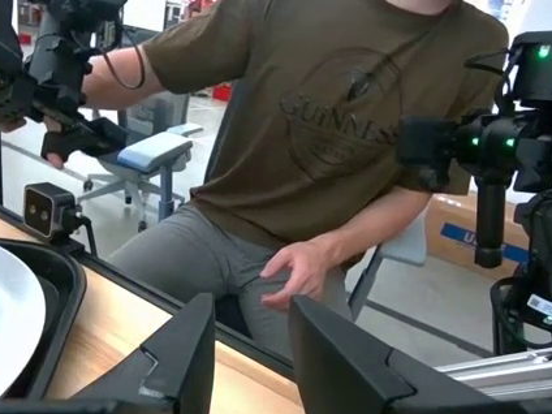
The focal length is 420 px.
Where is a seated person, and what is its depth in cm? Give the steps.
Position in the image: (317, 155)
Endpoints: (143, 43), (418, 214)
Size in pixels = sqrt((418 - 143)^2 + (214 - 43)^2) = 324 px
Actual size ≈ 47.8 cm
Distance from the camera = focal length * actual size / size in pixels = 420 * 47.8 / 324 = 62.0 cm
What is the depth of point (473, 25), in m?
0.508
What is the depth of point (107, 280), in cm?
39.2
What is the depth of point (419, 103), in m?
0.531
